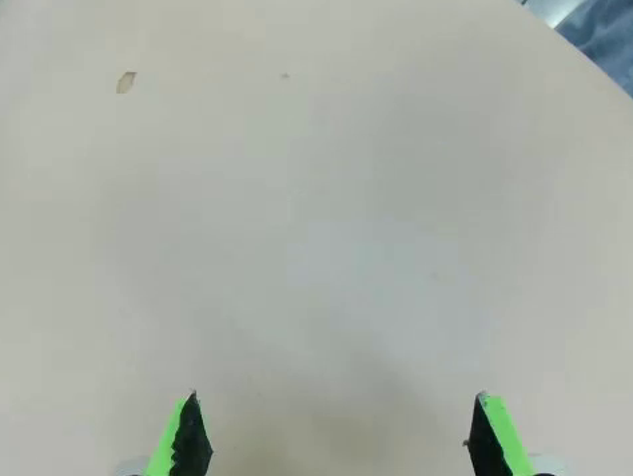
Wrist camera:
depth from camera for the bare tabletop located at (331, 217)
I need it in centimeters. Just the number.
26.4
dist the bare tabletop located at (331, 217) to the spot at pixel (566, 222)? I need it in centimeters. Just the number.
15.1
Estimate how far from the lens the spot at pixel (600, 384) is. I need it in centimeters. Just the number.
25.9
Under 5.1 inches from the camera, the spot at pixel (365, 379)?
no
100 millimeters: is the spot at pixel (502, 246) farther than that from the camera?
yes
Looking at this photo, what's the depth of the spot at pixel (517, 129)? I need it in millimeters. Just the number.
291
